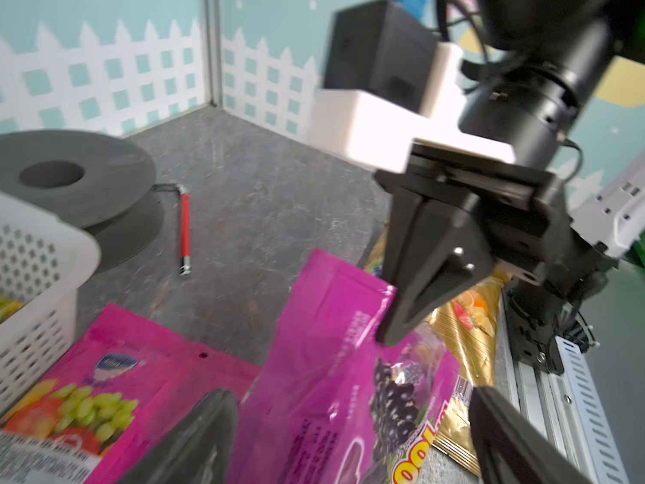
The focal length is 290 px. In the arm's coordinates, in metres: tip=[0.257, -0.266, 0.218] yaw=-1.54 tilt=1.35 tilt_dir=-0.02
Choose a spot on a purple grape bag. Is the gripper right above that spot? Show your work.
Purple grape bag: pixel (342, 410)
Going straight down, the gripper lands at: (322, 460)
Offset right in the image ≈ 0.007 m
Offset up in the image ≈ 0.017 m
Image right, in the arm's axes = (cos(yaw), sin(yaw)) = (cos(-1.54), sin(-1.54)) = (0.031, -1.000)
Image up, in the arm's axes = (-sin(yaw), cos(yaw)) = (1.000, 0.031)
Move = offset right * image right + offset up * image up = 0.007 * (0.031, -1.000) + 0.017 * (1.000, 0.031) = (0.017, -0.006) m
Goal = tip + move = (0.257, -0.266) + (0.017, -0.006) = (0.274, -0.272) m
Distance to move = sqrt(0.017^2 + (-0.006)^2) = 0.018 m
Lined up (within 0.02 m)? 0.018 < 0.02, so yes
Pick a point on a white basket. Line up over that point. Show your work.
White basket: pixel (37, 267)
Going straight down, the gripper lands at: (322, 460)
Offset right in the image ≈ -0.256 m
Offset up in the image ≈ 0.144 m
Image right, in the arm's axes = (cos(yaw), sin(yaw)) = (cos(-1.54), sin(-1.54)) = (0.031, -1.000)
Image up, in the arm's axes = (-sin(yaw), cos(yaw)) = (1.000, 0.031)
Move = offset right * image right + offset up * image up = -0.256 * (0.031, -1.000) + 0.144 * (1.000, 0.031) = (0.136, 0.260) m
Goal = tip + move = (0.257, -0.266) + (0.136, 0.260) = (0.393, -0.006) m
Distance to move = sqrt(0.136^2 + 0.260^2) = 0.293 m
Lined up before the move (within 0.02 m)? 0.293 >= 0.02, so no
